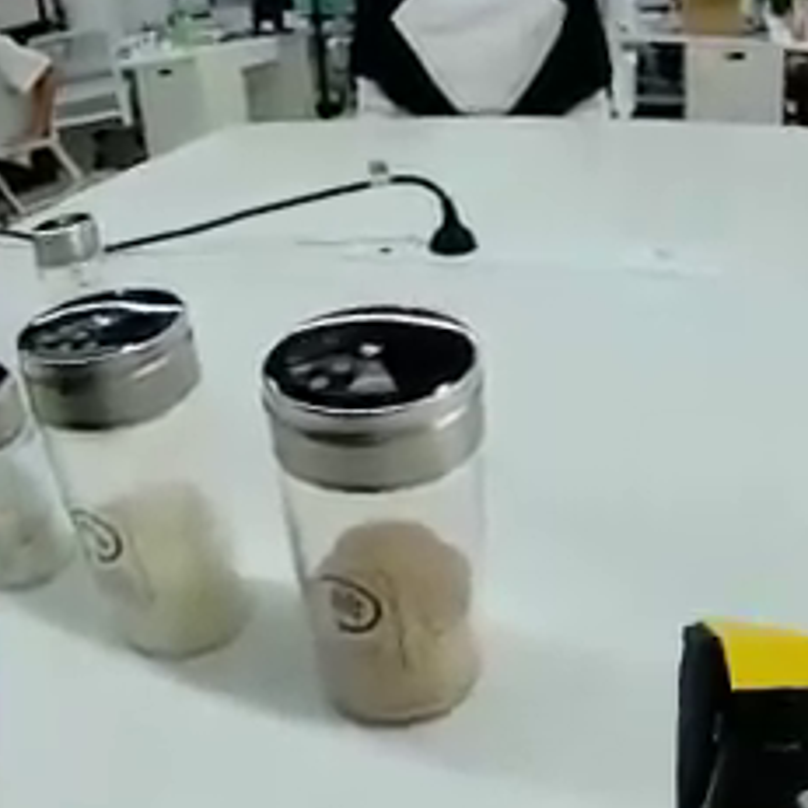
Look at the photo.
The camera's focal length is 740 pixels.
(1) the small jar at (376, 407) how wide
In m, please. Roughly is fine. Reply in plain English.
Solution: Around 0.05 metres, I'd say.
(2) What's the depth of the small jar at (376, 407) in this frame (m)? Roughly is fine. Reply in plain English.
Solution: It's roughly 0.16 metres from the lens.
